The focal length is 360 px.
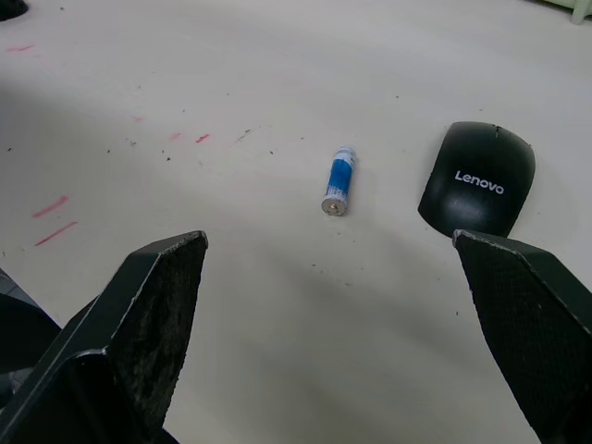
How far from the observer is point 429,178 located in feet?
0.673

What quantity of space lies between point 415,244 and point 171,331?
5.66 inches

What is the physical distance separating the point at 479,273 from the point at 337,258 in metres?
0.094

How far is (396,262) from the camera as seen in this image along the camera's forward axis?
7.05 inches

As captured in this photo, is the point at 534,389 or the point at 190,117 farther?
the point at 190,117

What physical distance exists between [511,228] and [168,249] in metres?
0.184

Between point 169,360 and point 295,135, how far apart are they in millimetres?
192

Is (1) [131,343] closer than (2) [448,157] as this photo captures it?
Yes

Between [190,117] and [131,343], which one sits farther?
[190,117]

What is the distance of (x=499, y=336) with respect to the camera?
81mm

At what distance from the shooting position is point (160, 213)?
0.651 feet

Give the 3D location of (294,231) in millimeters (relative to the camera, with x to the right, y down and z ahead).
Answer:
(0, 6, 191)

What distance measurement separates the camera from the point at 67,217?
19.6 cm

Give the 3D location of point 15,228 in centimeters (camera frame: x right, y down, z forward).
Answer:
(-14.7, 0.4, 19.1)

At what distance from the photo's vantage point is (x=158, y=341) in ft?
0.227

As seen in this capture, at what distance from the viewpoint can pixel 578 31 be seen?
361mm

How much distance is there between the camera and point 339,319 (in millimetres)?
157

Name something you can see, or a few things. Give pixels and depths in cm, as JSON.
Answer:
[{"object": "mouse cover", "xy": [477, 178], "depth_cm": 18.8}]
